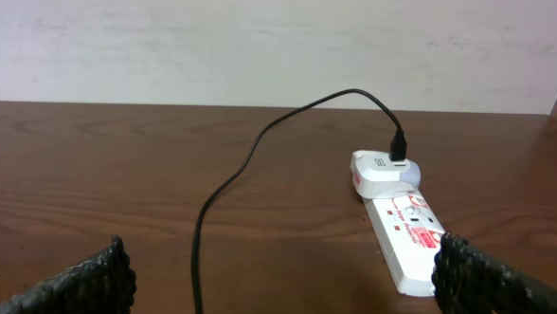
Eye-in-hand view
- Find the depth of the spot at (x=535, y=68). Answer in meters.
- 0.579 meters
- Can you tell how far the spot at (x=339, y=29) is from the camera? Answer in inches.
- 21.4 inches
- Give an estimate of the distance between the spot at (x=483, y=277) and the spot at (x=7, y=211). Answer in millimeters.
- 458 millimeters
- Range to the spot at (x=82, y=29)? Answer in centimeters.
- 54.2 centimeters
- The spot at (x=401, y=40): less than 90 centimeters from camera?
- yes
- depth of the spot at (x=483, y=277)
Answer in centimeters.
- 7.3 centimeters
